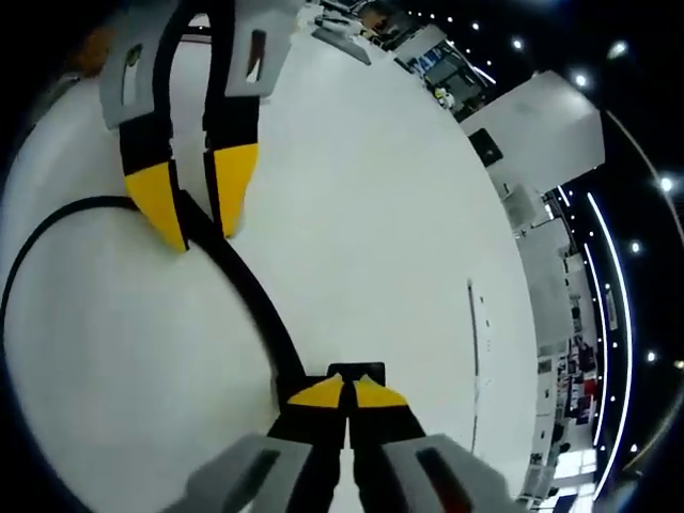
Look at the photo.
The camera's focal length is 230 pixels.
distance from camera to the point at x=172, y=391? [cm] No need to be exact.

approx. 7 centimetres

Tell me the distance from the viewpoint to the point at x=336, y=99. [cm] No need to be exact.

approx. 24 centimetres

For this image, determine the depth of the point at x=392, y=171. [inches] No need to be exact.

approx. 10 inches

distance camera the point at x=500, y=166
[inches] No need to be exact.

approx. 75 inches

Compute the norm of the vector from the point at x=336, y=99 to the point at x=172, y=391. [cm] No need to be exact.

approx. 34 centimetres

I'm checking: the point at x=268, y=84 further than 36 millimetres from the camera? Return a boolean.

true

